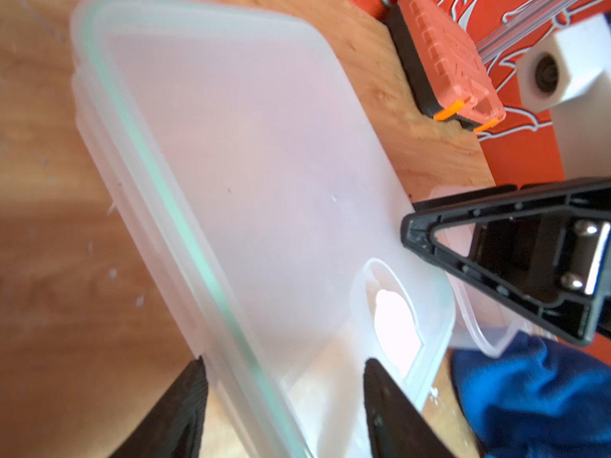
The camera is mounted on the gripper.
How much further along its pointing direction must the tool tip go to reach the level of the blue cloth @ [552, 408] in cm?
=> 7.2
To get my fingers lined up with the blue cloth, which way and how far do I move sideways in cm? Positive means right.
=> 23.3
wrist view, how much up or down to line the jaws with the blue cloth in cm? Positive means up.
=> -14.7
